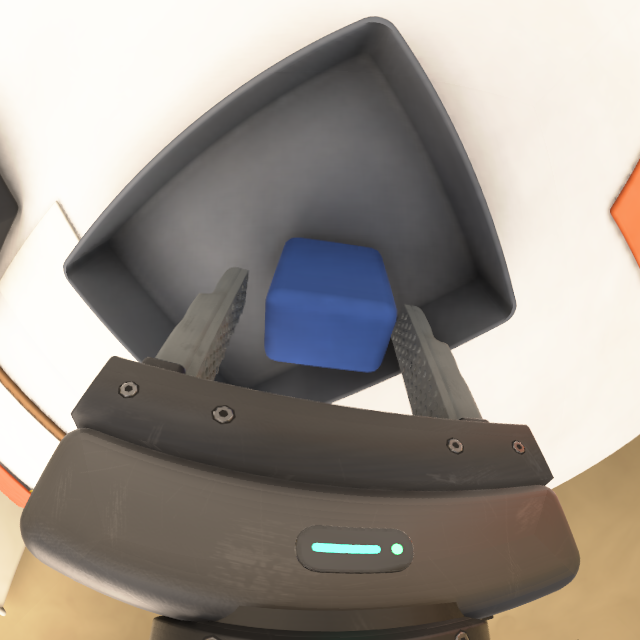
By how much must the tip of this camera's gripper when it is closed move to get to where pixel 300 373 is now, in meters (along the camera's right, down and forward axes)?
(-0.014, 0.040, 0.040)

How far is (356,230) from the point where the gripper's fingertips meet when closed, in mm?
42

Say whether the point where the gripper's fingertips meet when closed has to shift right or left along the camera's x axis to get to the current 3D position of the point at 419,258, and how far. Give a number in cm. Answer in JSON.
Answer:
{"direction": "right", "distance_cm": 5.2}

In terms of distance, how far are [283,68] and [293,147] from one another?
0.053 metres

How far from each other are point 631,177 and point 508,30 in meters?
0.127

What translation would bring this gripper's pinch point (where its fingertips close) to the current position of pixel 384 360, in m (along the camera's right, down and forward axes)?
(0.031, 0.028, 0.006)

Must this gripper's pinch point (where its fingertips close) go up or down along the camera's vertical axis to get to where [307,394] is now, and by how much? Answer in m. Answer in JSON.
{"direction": "down", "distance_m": 0.049}

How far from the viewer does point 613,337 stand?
196 millimetres

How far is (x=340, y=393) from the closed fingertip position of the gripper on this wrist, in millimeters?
46

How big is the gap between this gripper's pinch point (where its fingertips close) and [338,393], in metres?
0.046

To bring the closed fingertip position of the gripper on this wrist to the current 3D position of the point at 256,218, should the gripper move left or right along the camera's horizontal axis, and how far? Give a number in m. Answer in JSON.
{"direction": "left", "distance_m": 0.034}

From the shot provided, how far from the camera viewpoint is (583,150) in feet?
0.410

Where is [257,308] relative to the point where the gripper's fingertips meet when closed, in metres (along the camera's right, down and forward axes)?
(-0.038, 0.001, 0.030)

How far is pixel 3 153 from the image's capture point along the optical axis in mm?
122

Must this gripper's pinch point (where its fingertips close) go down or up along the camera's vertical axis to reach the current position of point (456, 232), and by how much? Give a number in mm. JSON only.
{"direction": "up", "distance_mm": 39}

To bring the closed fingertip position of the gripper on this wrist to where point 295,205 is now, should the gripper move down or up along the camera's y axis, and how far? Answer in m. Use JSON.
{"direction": "up", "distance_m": 0.049}

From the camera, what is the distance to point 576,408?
243 mm

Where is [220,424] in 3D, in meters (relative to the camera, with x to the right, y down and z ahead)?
(-0.019, 0.020, 0.055)

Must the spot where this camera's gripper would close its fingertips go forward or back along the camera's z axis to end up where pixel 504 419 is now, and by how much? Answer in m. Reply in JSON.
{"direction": "forward", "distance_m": 0.092}

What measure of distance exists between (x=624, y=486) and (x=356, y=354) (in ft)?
6.660
